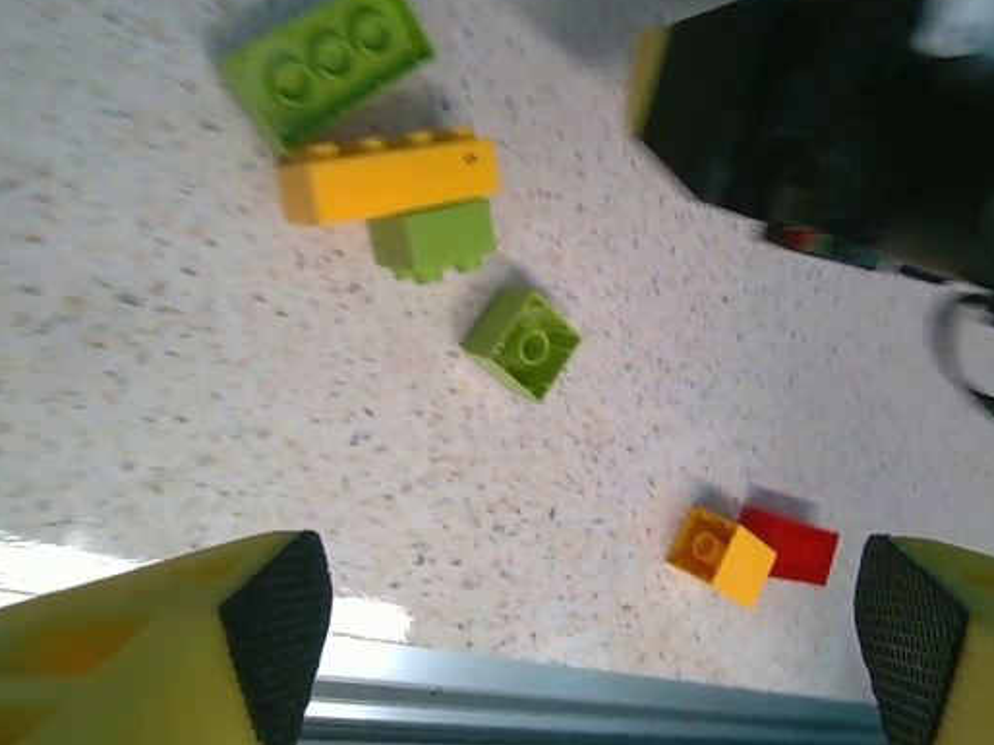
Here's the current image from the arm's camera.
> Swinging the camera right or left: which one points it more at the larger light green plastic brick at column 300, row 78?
left
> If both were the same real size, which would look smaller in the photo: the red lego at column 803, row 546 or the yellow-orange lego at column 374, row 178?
the red lego
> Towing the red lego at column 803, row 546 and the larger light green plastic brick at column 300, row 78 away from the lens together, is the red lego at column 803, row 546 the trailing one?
no
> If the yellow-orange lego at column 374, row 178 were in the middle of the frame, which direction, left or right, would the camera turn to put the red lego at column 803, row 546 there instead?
right
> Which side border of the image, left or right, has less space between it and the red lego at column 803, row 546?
right
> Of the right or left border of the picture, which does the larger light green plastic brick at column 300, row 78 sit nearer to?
left
